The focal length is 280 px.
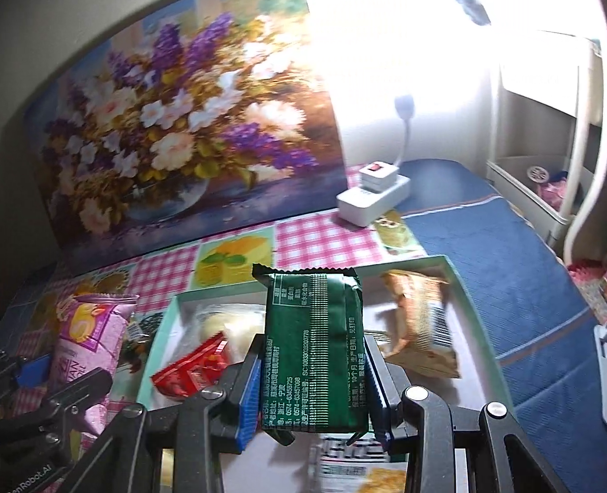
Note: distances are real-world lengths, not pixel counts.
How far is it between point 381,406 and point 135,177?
458 mm

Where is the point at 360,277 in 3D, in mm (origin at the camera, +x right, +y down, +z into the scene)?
(55, 30, 264)

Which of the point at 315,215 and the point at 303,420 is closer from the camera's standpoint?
the point at 303,420

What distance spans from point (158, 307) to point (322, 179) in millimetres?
288

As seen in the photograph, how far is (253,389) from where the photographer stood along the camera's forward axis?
8.5 cm

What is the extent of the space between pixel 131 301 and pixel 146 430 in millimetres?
128

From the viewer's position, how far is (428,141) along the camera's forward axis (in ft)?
1.561

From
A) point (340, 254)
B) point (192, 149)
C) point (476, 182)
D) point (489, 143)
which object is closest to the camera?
point (340, 254)

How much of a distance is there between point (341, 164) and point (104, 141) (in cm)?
39.6

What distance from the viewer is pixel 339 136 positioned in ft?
1.201

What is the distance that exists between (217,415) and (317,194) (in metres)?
0.356

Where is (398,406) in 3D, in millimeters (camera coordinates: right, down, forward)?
(30, 49, 71)

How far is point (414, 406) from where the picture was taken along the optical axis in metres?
0.068

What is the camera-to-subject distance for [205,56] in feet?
1.018

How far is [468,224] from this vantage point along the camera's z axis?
321mm

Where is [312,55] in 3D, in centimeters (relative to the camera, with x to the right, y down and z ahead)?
(1.1, -27.0, 31.7)

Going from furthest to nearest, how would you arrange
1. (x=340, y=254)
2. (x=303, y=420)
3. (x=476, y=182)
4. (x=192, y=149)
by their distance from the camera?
(x=476, y=182), (x=192, y=149), (x=340, y=254), (x=303, y=420)

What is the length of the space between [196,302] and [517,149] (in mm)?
687

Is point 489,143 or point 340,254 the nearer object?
point 340,254

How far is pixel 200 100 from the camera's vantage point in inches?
13.30

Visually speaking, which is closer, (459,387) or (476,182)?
(459,387)

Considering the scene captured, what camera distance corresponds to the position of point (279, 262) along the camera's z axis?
33.7 cm

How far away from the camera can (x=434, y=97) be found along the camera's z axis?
423 mm
